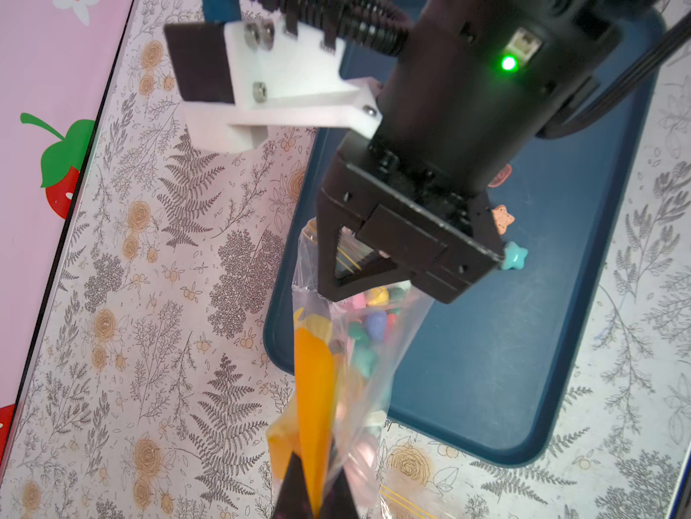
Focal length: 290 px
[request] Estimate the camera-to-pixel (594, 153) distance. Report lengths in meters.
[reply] 0.271
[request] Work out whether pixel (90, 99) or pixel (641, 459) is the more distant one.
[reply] pixel (90, 99)
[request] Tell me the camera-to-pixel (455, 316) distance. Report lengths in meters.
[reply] 0.278
